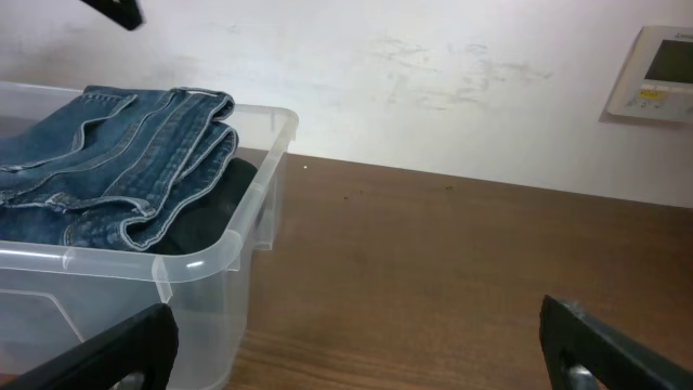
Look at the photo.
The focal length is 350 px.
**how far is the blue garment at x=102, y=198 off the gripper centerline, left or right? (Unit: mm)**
160 millimeters left, roughly.

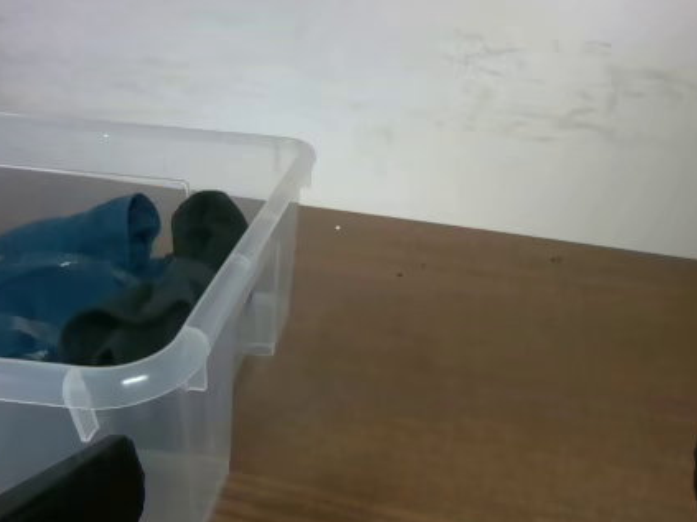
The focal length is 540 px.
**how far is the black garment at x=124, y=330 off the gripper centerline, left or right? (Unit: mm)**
125 millimeters left, roughly.

